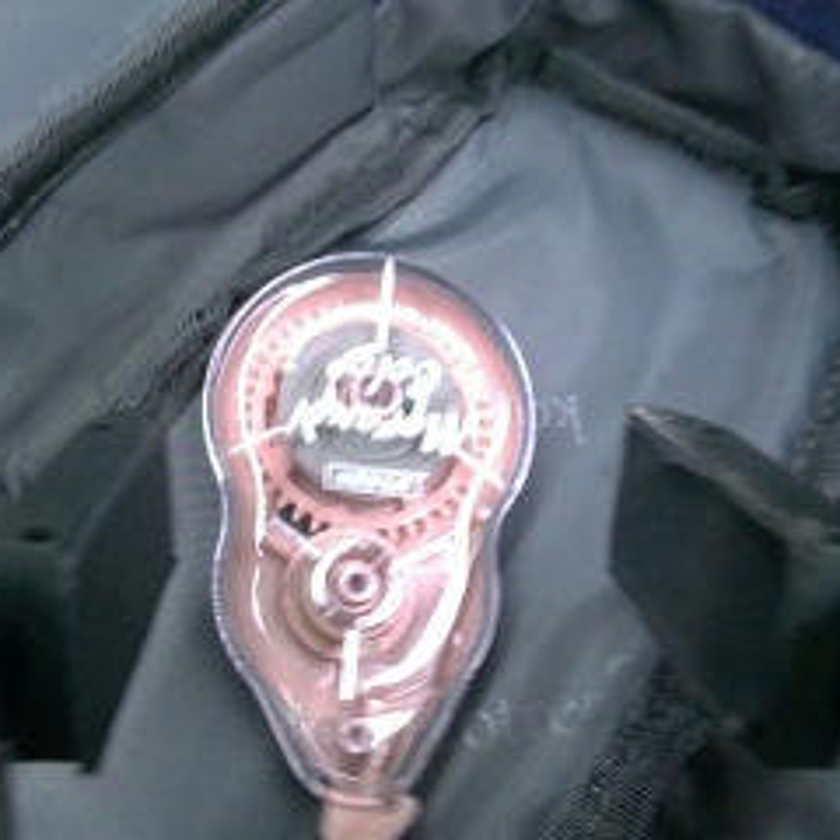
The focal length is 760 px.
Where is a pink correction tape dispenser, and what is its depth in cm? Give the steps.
Pixel: (369, 383)
Edge pixels: (218, 547), (495, 547)
Size in pixels = 495 - 218 = 277 px
Real size: about 4.2 cm
Distance = focal length * real size / size in pixels = 760 * 4.2 / 277 = 11.5 cm
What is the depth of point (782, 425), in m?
0.126
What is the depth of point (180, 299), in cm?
13.8
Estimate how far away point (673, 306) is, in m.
0.139
